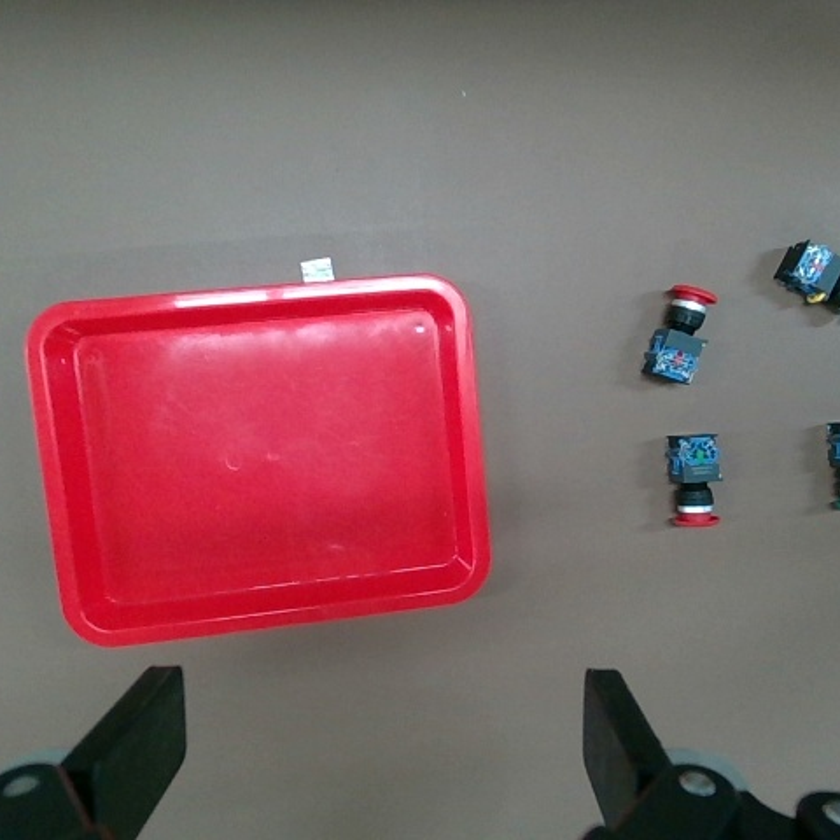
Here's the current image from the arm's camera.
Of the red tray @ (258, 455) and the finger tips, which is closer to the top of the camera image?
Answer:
The red tray @ (258, 455)
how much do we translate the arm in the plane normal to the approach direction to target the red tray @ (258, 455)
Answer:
Left 0.132 m and up 0.004 m
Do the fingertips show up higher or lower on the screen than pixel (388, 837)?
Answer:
Higher
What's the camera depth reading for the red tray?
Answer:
0.562 m
